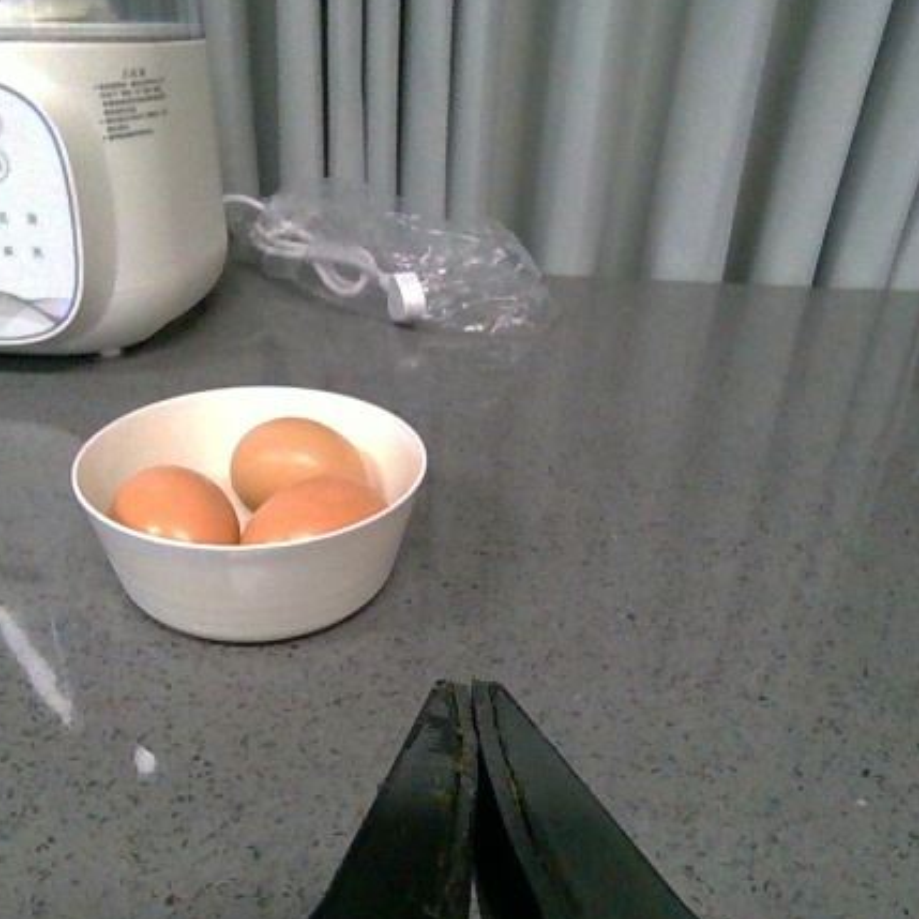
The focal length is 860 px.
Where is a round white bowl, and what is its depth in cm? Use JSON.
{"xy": [279, 590], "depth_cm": 25.6}
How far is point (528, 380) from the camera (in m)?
0.488
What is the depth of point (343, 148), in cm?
65.6
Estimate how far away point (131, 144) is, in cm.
43.5
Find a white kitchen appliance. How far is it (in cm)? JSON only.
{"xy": [7, 161], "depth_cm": 40.8}
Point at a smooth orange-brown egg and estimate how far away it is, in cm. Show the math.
Position in the image: (170, 502)
Edges: (118, 491), (236, 514)
Size in pixels = √((236 - 118)² + (514 - 491)²) = 120 px
True size ≈ 3.9 cm
Depth = focal length · true size / size in pixels = 860 · 3.9 / 120 = 27.9 cm
